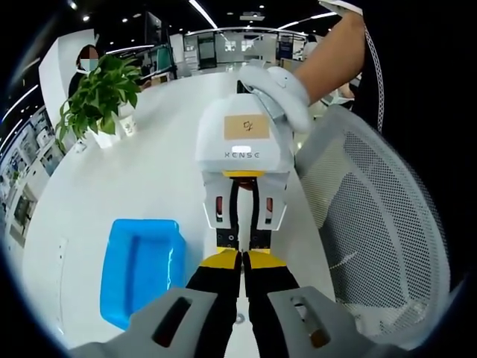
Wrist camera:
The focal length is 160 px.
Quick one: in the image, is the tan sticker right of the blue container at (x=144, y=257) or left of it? right
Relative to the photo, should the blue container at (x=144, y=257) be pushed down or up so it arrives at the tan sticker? up
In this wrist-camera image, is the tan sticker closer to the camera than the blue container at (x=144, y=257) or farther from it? closer
